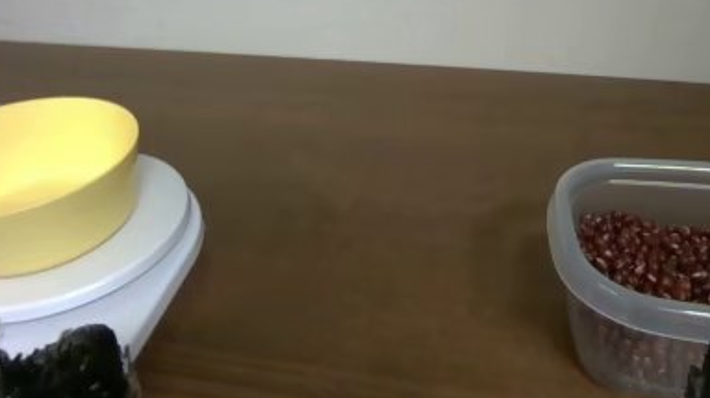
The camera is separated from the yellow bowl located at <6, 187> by 35 cm.
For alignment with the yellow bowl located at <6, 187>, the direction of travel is left.
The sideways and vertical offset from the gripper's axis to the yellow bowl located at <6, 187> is 24 cm to the left and 10 cm down.
